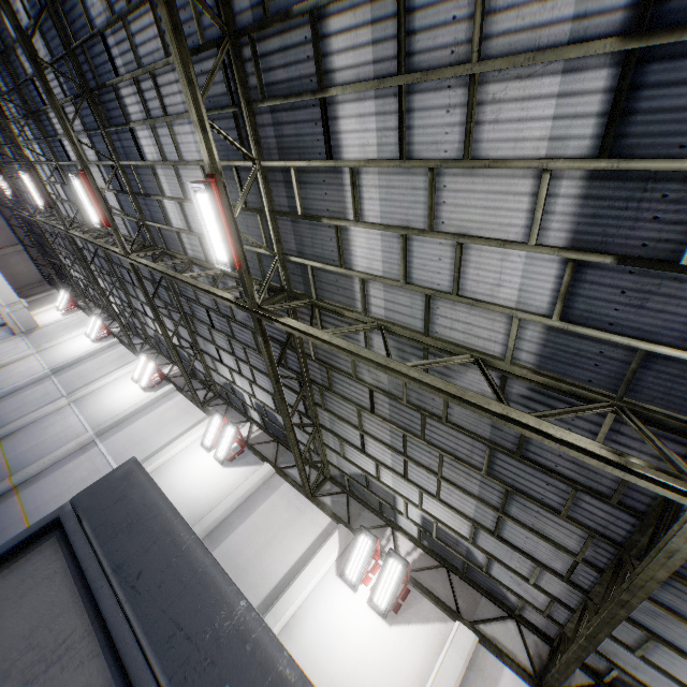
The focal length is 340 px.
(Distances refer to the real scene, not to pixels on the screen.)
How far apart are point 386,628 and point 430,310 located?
848 centimetres

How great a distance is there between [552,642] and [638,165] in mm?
10496

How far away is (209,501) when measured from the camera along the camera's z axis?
1240cm

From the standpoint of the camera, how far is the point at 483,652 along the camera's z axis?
8312 millimetres

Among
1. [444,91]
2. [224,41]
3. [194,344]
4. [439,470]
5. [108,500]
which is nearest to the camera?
[108,500]

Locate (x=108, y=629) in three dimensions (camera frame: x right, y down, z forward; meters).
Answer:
(-0.88, 1.08, 1.29)

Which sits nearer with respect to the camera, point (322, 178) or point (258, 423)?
point (322, 178)

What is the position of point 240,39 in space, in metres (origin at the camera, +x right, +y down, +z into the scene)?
(-1.71, -5.08, 5.74)

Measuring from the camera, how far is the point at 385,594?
9102 millimetres

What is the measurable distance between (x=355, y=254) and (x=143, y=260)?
345 inches

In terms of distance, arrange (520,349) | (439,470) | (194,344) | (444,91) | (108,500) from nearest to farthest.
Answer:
(108,500) < (444,91) < (520,349) < (439,470) < (194,344)

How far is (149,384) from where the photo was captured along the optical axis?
18.5 metres

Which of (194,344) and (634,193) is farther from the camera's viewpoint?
(194,344)

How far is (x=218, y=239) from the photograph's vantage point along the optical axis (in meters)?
6.50

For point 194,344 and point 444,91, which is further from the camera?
point 194,344

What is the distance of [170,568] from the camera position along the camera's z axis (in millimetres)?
1449

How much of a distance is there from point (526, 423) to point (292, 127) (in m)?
5.94

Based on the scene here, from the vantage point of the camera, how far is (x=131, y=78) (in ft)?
27.8

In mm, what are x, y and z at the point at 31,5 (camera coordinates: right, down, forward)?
(-9135, -9890, 10062)

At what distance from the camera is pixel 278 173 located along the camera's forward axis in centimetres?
672

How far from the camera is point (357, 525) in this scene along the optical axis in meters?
11.2

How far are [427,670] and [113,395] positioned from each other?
17940 mm

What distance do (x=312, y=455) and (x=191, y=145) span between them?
34.2 ft
